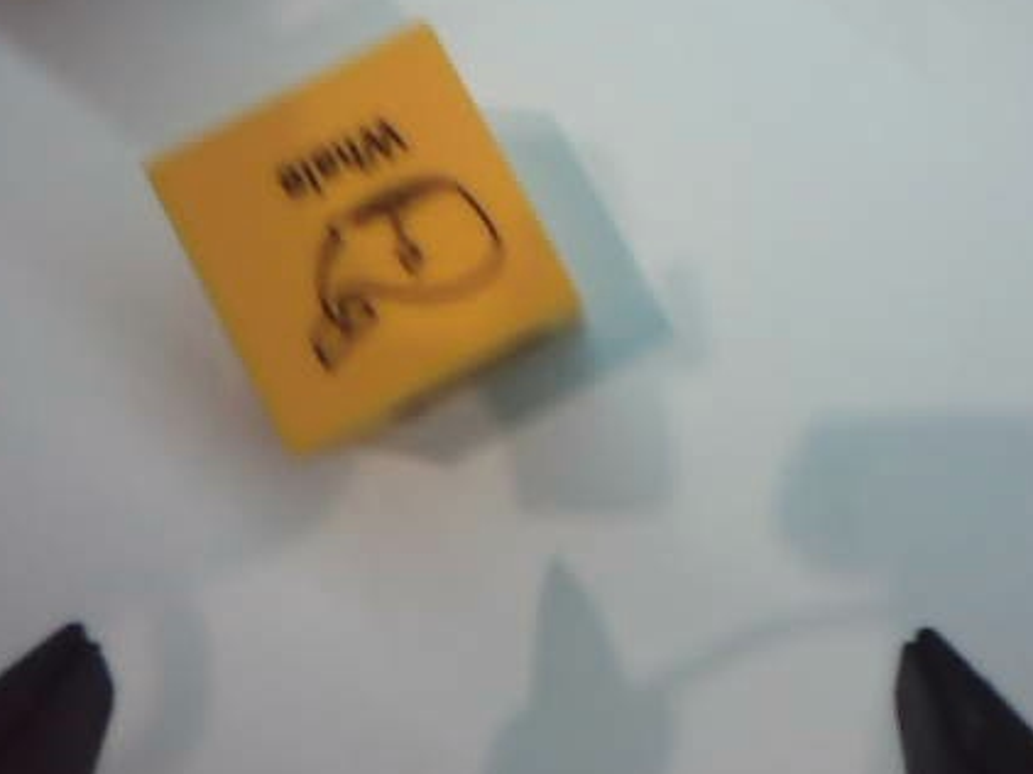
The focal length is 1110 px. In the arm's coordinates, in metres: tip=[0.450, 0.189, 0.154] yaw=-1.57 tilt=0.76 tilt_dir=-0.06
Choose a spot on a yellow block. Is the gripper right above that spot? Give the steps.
Yellow block: pixel (368, 246)
Where the gripper would land: (529, 558)
Error right in the picture ≈ -0.026 m
Error up in the picture ≈ 0.049 m
Picture right, in the arm's axes = (cos(yaw), sin(yaw)) = (cos(-1.57), sin(-1.57)) = (0.001, -1.000)
Picture up, in the arm's axes = (-sin(yaw), cos(yaw)) = (1.000, 0.001)
Move = error right * picture right + error up * picture up = -0.026 * (0.001, -1.000) + 0.049 * (1.000, 0.001) = (0.049, 0.026) m
Goal = tip + move = (0.450, 0.189) + (0.049, 0.026) = (0.499, 0.215) m
Length of the move = sqrt(0.049^2 + 0.026^2) = 0.055 m
Lined up (within 0.02 m)? 0.055 >= 0.02, so no
